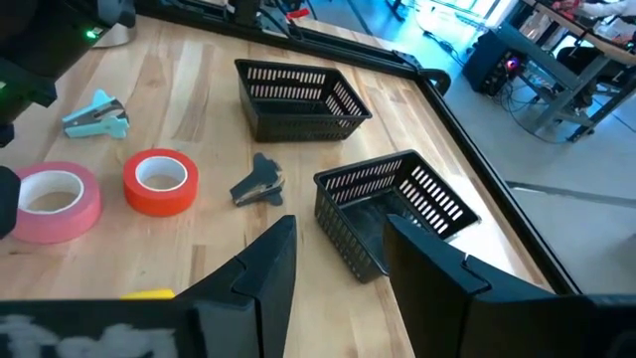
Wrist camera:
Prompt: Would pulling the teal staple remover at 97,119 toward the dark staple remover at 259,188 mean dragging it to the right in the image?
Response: Yes.

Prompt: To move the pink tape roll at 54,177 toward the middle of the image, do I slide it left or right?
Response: Right.

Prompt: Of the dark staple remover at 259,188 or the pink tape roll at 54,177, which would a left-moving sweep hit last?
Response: The pink tape roll.

